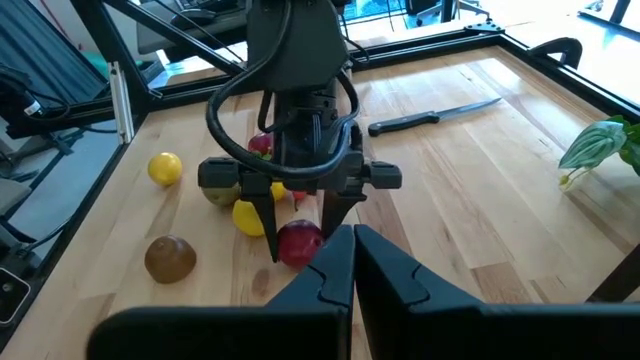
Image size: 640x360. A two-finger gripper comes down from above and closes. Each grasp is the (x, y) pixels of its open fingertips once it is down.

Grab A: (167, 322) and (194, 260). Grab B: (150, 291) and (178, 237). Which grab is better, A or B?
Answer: B

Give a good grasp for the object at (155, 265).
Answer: [[143, 284], [201, 242]]

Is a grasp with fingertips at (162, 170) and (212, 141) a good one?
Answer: No

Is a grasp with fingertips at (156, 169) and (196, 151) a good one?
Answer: No

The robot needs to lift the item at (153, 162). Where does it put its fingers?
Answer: [[142, 193], [197, 161]]

